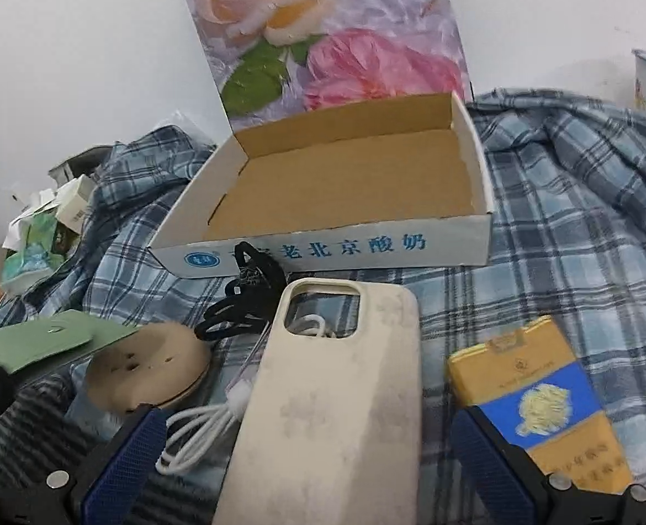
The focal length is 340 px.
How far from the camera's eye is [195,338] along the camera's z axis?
17.7cm

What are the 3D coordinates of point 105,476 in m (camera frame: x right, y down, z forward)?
(-0.053, 0.050, 0.057)

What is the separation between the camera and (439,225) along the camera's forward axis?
16.3 centimetres

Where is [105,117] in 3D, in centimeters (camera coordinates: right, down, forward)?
(-37.6, -27.3, 47.3)

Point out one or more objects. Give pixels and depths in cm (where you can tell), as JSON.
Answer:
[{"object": "cream silicone phone case", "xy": [335, 438], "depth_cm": 11.3}, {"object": "yellow-and-blue packet", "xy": [540, 399], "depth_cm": 10.1}, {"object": "coiled white cable", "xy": [197, 427]}]

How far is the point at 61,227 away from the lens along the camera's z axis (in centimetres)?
39.0

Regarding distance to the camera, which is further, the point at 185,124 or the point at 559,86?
the point at 185,124

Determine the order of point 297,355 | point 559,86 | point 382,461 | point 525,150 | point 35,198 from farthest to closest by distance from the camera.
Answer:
1. point 35,198
2. point 559,86
3. point 525,150
4. point 297,355
5. point 382,461

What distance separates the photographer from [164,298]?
245 millimetres

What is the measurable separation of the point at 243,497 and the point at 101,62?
615mm

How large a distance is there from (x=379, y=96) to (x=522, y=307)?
26.7cm

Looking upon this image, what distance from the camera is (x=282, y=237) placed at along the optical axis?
19.1 centimetres

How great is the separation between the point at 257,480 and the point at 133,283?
25.4cm

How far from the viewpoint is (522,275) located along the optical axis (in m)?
0.165

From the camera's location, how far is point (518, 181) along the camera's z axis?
0.222 meters

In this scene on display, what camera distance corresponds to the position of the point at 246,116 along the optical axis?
387 millimetres

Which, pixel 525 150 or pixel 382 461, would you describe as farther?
pixel 525 150

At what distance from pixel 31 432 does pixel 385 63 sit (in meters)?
0.436
